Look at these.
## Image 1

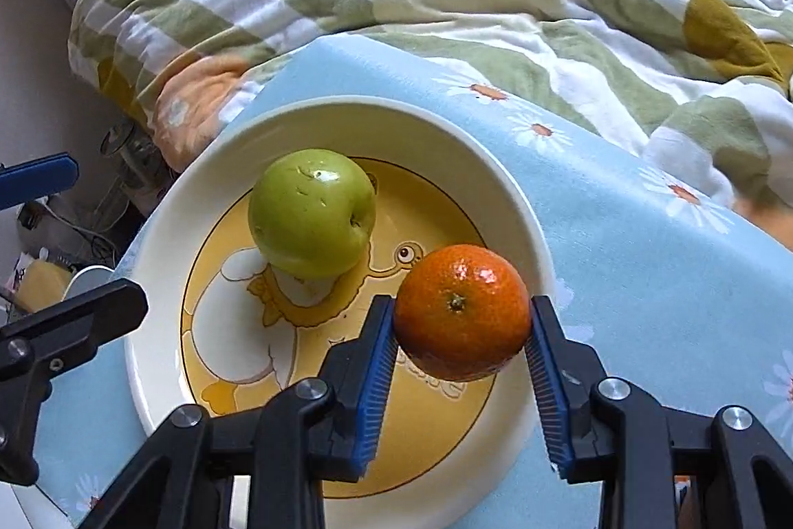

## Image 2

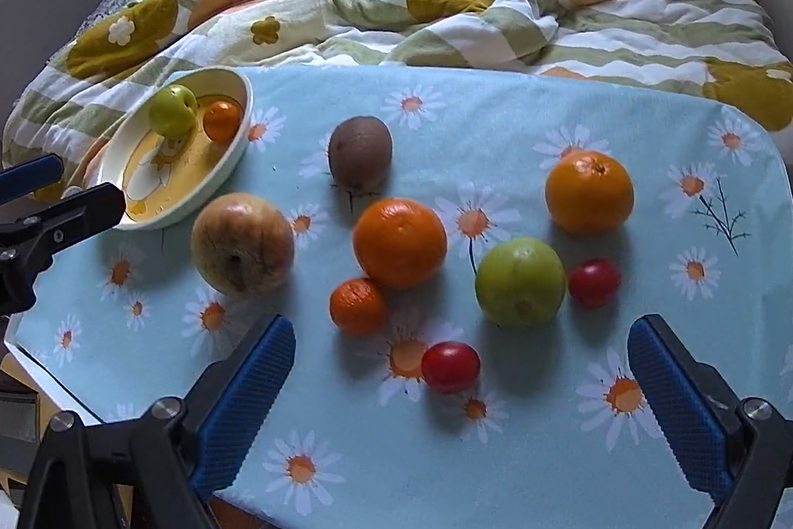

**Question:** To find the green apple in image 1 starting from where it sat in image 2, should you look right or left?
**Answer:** left

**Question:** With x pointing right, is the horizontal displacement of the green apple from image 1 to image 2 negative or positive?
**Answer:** positive

